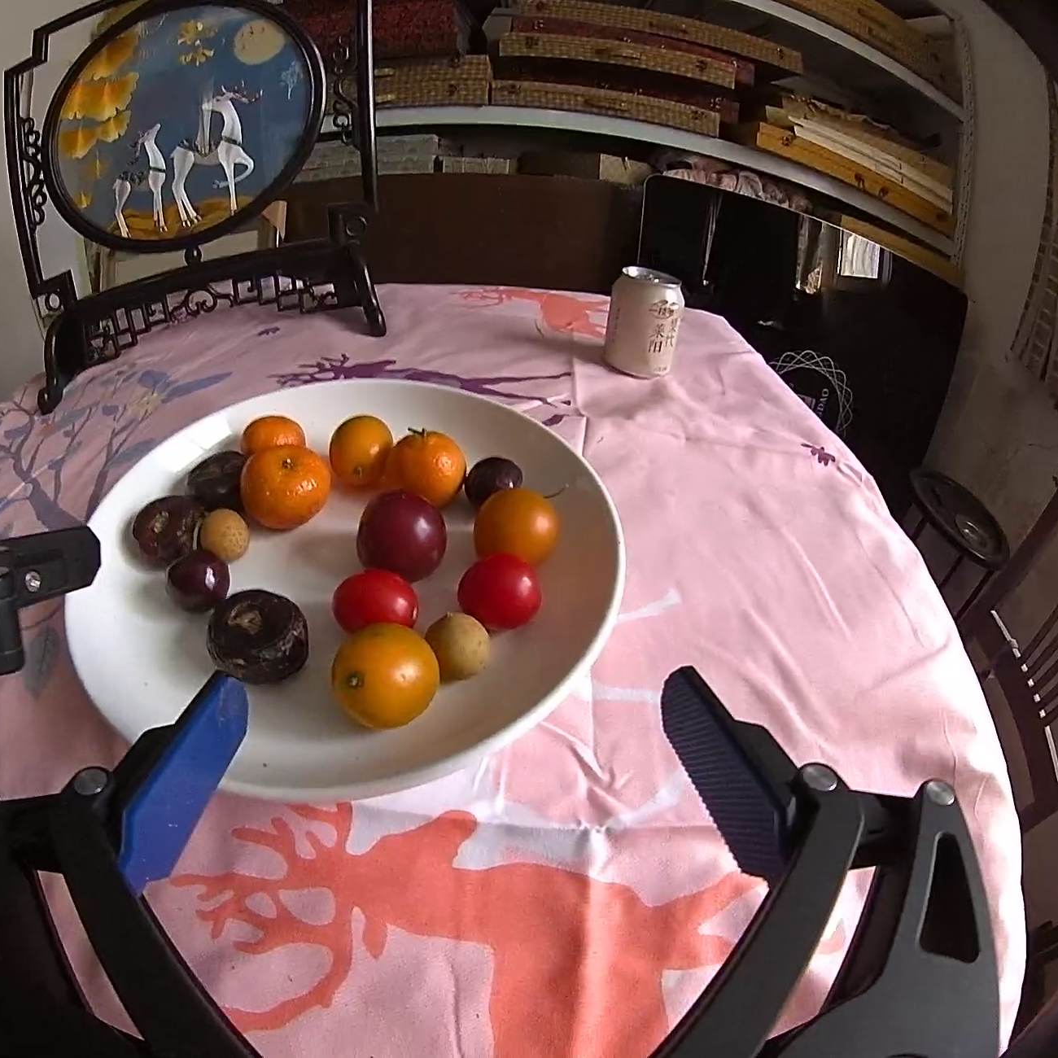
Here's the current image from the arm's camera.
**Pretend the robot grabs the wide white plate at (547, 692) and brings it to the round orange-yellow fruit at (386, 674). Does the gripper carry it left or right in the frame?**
left

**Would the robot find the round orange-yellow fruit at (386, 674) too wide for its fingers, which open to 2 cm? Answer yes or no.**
yes

